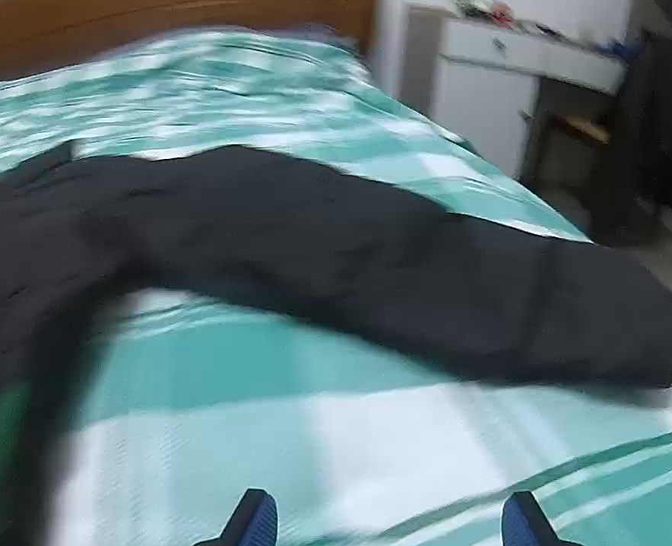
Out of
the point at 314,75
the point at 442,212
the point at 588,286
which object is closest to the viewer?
the point at 588,286

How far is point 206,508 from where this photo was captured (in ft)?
0.547

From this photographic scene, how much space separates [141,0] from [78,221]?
5.584ft

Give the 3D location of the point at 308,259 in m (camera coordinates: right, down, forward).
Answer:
(-0.017, -0.008, 0.291)

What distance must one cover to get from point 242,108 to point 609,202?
157.3 centimetres

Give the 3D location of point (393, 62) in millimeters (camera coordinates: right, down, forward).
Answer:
(236, -996, 2028)

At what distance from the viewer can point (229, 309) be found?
29.0 centimetres

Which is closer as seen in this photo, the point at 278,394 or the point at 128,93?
the point at 278,394

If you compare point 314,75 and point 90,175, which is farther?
point 314,75

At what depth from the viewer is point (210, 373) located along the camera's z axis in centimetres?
23.6

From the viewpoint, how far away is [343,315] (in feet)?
0.854

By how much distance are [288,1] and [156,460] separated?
1.956 meters

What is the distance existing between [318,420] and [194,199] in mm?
225

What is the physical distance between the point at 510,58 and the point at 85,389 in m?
1.891

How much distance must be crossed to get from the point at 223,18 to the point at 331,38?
17.53 inches

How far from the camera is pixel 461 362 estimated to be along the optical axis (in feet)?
0.750

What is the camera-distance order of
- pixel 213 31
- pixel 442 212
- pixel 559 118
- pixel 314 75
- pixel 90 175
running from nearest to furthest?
1. pixel 442 212
2. pixel 90 175
3. pixel 314 75
4. pixel 213 31
5. pixel 559 118

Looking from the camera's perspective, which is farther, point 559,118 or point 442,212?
point 559,118

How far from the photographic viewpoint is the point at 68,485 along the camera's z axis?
167 millimetres

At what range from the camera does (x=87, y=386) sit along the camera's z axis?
0.730 feet

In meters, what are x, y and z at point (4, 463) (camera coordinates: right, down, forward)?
(-0.141, 0.068, 0.146)

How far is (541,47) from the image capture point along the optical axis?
162.5 centimetres

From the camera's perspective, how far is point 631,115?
58.50 inches
